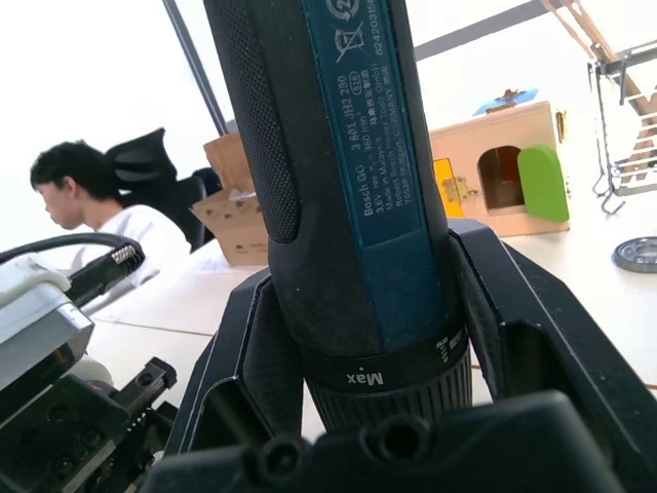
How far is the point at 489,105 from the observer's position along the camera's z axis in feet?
1.42

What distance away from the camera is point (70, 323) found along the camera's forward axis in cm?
10.3

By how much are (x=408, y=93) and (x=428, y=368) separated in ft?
0.17

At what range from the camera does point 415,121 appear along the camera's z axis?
0.07m

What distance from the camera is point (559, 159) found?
36.5cm

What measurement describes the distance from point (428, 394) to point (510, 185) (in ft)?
1.27

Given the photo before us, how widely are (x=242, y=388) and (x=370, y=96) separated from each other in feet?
0.17

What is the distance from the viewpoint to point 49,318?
101mm

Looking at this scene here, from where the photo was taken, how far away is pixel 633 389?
61 mm

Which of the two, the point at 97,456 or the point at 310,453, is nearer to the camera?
the point at 310,453

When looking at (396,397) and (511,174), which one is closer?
(396,397)

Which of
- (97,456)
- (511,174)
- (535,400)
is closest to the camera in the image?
(535,400)

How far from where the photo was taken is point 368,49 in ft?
0.20

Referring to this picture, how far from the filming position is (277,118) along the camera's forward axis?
0.07m

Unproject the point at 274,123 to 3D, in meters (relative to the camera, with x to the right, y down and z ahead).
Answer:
(-0.009, -0.020, 0.065)

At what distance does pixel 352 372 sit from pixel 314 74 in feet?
0.18

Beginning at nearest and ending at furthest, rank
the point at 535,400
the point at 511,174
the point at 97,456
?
the point at 535,400, the point at 97,456, the point at 511,174

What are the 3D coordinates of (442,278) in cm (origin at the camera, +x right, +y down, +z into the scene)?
(2.2, 0.7, 7.6)

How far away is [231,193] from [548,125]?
0.46 metres

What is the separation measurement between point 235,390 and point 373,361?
26 millimetres

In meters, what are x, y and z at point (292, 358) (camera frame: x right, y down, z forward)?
(-0.008, 0.024, 0.085)

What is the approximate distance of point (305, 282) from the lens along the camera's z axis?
7.4cm

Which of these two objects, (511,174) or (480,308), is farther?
(511,174)
